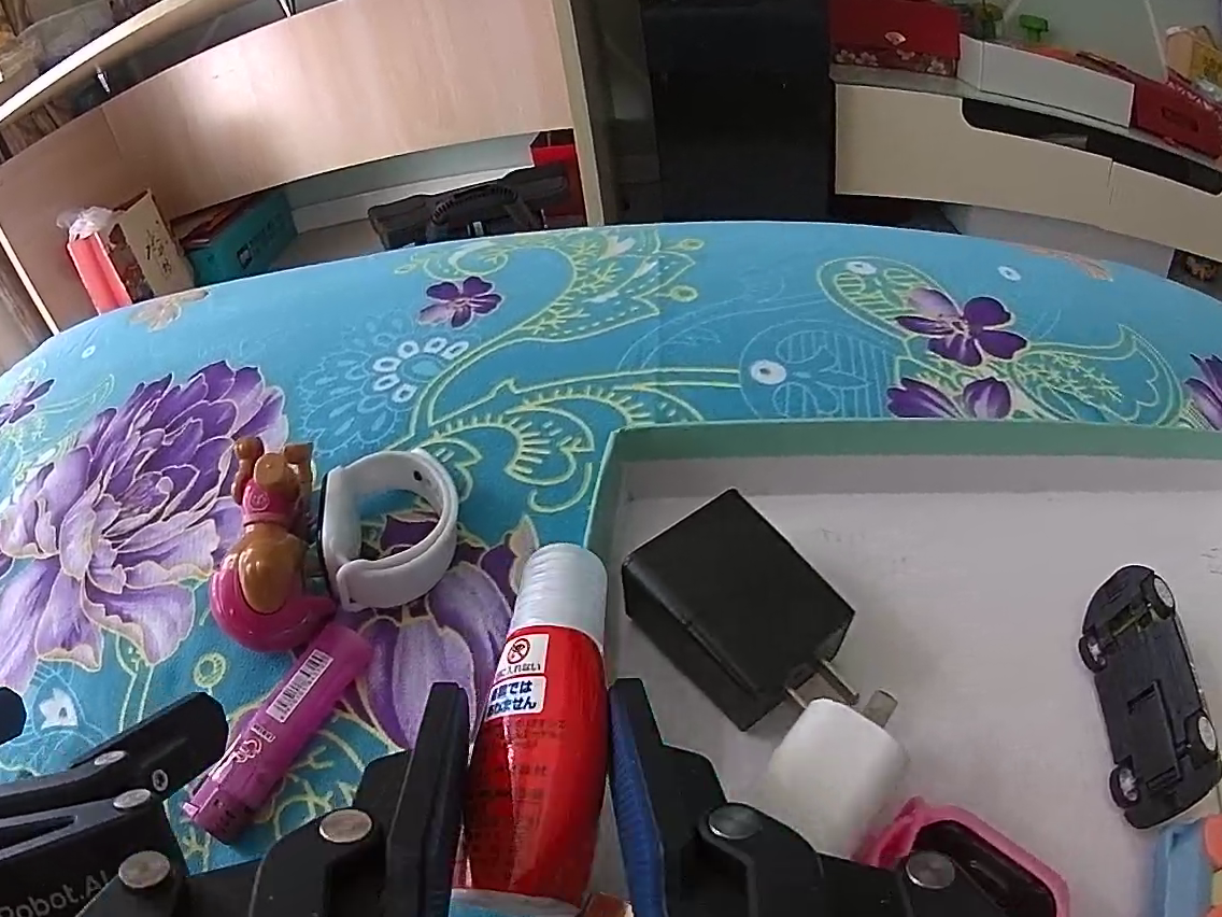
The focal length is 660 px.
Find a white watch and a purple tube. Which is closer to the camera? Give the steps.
White watch: pixel (402, 575), depth ≈ 20.4 cm
Purple tube: pixel (276, 731), depth ≈ 18.1 cm
Depths: 18.1 < 20.4
Closer: purple tube
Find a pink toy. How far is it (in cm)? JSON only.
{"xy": [1018, 882], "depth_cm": 9.5}
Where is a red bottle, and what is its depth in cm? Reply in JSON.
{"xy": [540, 756], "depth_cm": 10.3}
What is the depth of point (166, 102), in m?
1.159
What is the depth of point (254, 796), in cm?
17.1
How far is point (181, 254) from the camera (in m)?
1.274
